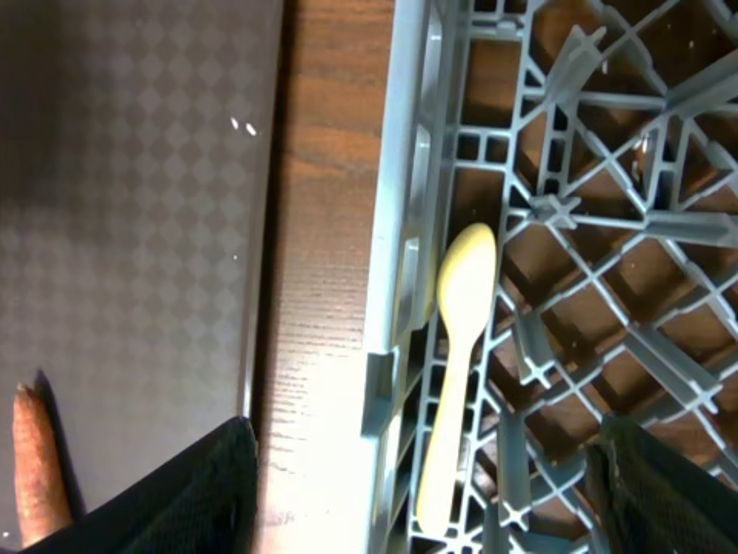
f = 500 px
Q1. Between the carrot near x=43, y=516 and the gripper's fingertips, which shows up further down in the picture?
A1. the carrot near x=43, y=516

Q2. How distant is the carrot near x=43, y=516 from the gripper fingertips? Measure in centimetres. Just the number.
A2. 32.3

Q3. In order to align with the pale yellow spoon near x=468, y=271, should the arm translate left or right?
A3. right

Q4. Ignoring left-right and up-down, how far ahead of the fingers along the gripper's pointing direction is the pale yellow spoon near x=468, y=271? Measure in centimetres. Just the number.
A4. 12.7

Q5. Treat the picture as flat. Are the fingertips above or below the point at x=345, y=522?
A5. above

